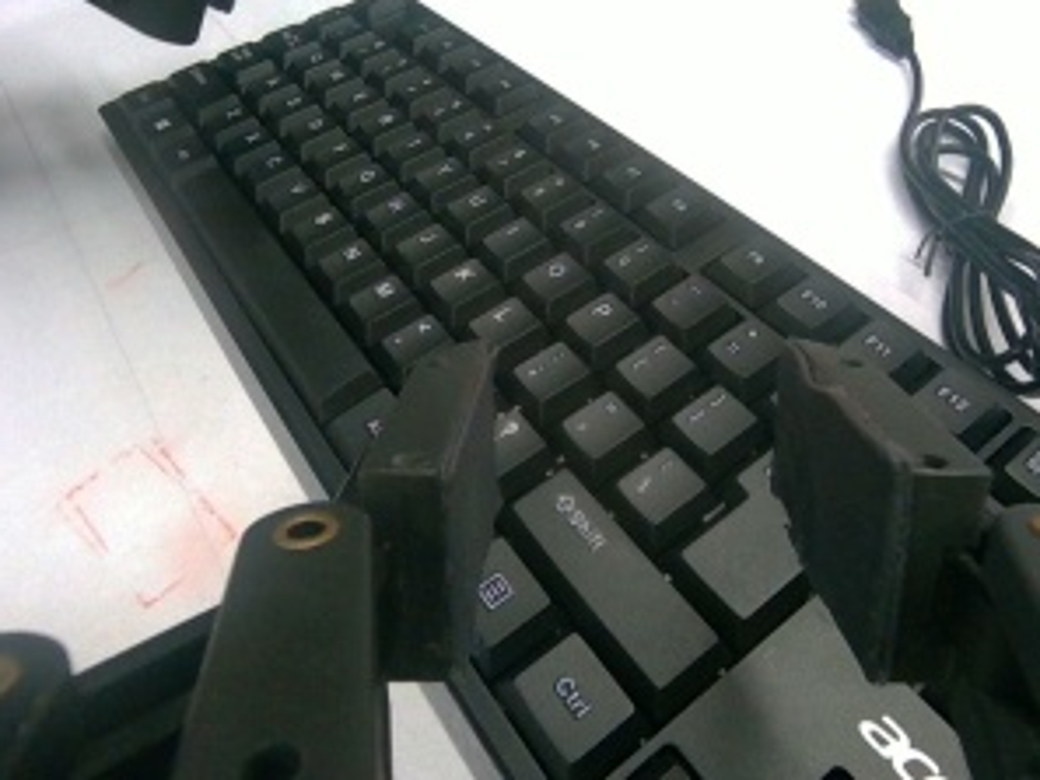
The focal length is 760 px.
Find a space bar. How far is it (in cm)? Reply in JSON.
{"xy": [327, 369], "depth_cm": 18.1}
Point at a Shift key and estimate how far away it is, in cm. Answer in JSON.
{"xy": [656, 645], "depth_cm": 13.3}
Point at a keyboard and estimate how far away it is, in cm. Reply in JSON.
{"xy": [407, 211], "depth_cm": 21.5}
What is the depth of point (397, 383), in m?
0.180
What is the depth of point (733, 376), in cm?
16.7
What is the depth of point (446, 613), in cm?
7.4
